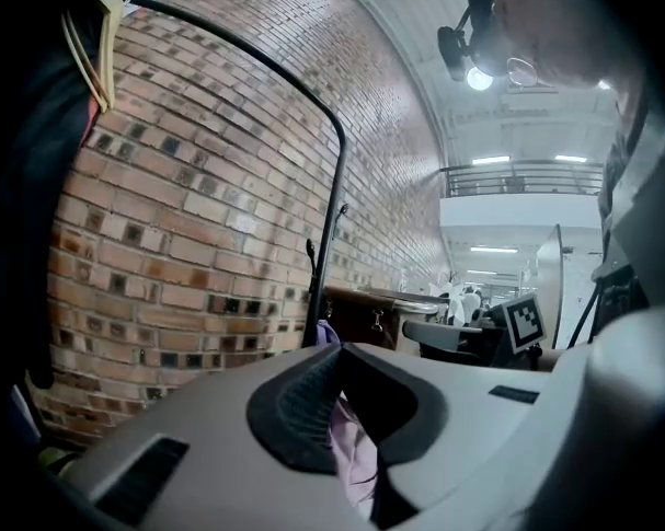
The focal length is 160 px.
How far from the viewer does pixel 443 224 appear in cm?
301.3

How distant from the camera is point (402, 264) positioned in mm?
1427

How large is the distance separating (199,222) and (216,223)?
0.045m

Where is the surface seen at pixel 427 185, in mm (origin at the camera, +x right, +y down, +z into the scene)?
(1427, -1207, 2117)

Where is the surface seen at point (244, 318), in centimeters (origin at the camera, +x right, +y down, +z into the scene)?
(-27.7, 16.7, 48.2)

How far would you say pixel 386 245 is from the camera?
114.6cm

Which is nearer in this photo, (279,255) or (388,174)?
(279,255)

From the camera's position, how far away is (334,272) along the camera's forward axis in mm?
767

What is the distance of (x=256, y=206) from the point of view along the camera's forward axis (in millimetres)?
483

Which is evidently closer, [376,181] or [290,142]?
[290,142]

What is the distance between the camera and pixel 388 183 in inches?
44.46

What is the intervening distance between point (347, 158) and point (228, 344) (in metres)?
0.961

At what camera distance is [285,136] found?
514mm

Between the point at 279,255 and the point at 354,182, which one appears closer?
the point at 279,255

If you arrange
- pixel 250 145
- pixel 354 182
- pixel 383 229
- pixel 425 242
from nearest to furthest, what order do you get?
pixel 250 145 < pixel 354 182 < pixel 383 229 < pixel 425 242

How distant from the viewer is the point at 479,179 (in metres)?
2.824

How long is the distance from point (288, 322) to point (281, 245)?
287mm

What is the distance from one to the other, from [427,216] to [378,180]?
1.564 m

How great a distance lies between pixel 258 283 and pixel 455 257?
589.9 cm

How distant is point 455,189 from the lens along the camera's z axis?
3.079 metres

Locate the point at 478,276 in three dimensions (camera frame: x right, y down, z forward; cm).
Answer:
(500.8, 41.2, 455.1)

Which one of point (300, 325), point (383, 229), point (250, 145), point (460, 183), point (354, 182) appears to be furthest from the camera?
point (460, 183)

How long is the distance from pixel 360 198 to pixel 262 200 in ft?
1.880
